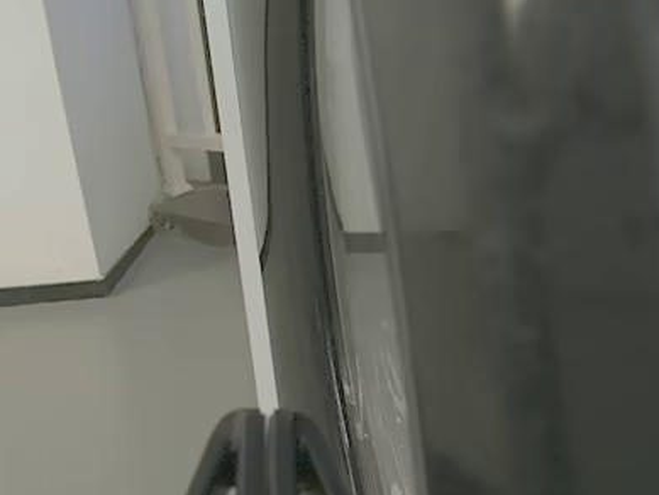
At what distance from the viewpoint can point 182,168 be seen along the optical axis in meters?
1.986

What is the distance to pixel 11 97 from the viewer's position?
151.3 centimetres

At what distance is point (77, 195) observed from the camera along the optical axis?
1567 millimetres

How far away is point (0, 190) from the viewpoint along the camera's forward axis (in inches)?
61.24
